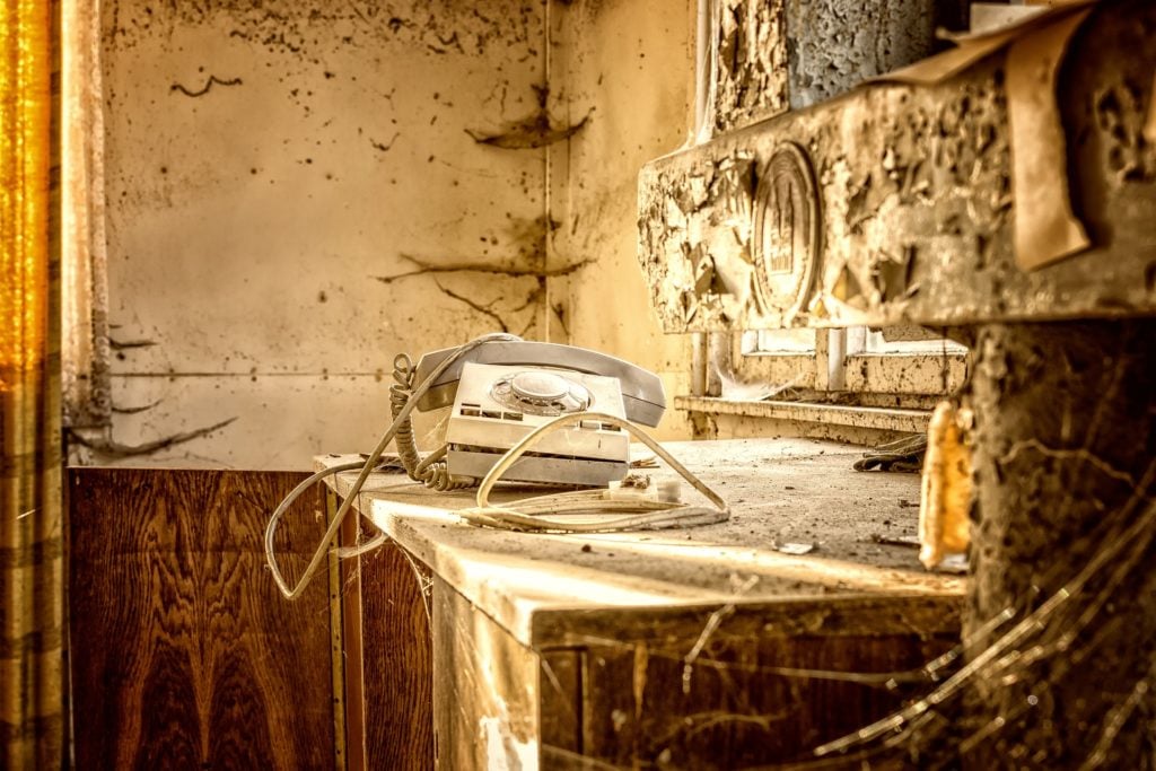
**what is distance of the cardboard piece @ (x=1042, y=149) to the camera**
102.8 centimeters

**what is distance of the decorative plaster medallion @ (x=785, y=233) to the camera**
124.5 centimeters

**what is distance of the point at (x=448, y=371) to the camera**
178.4 centimeters

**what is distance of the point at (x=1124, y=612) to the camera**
110.3 centimeters

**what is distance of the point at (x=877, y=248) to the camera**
115.1 centimeters

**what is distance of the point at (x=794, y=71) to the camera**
130.9 centimeters

